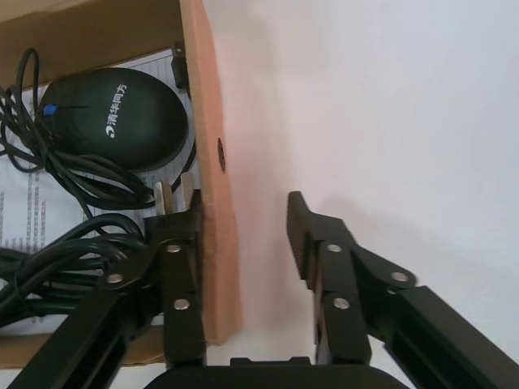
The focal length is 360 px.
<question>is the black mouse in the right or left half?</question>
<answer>Left.</answer>
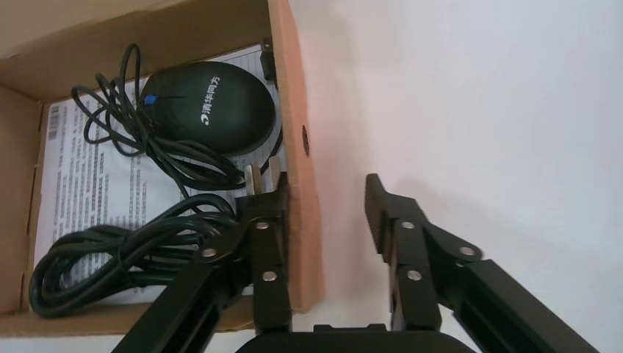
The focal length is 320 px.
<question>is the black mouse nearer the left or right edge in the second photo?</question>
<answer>Left.</answer>
